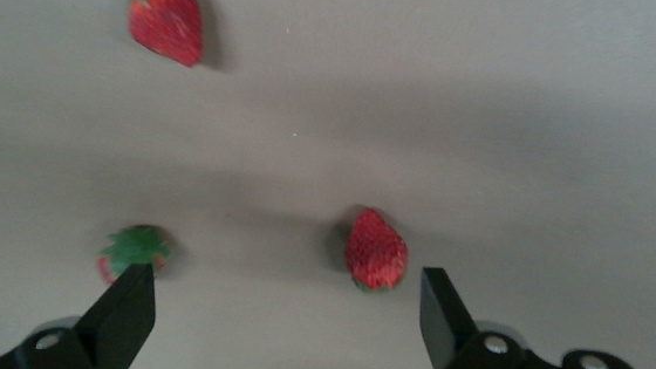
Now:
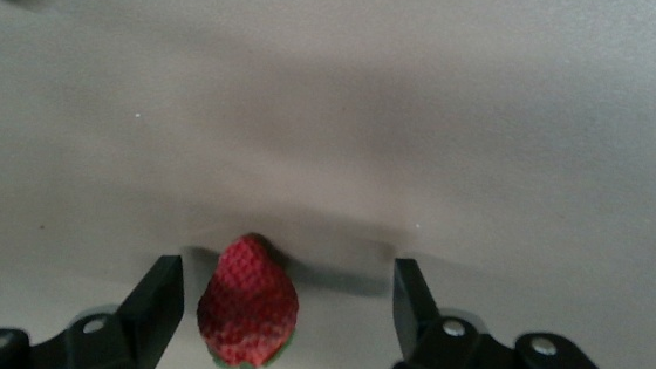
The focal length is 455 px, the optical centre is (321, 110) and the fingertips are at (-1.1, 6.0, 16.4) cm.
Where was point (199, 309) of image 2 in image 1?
[348, 257]
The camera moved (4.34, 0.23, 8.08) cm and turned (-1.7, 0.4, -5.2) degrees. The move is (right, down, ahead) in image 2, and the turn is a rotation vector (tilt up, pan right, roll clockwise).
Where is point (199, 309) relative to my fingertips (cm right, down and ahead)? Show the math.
Match in image 1: (348, 257)
Lens distortion: small
Without the rotation = (348, 257) rotated by (1.7, -0.4, 5.2) degrees = (332, 244)
Parallax in x = 332 - 199 = 133 px
Pixels from centre = 332 - 321 = 11 px
Depth = (focal length × move right - pixels from centre × move ahead) / parallax = (455 × 4.34 - 11 × 8.08) / 133 = (1974.7 - 88.88) / 133 = 1885.82 / 133 = 14.2 cm
Right of the camera = (x - centre x) × depth / focal length = (199 - 321) × 14.2 / 455 = -3.8 cm
Down from the camera = (y - centre y) × depth / focal length = (309 - 110) × 14.2 / 455 = 6.2 cm
Offset = (right, down, depth) - fingertips = (-3.8, 6.2, 14.2) - (-1.1, 6.0, 16.4) = (-2.7, 0.2, -2.2) cm
Between the fingers? maybe
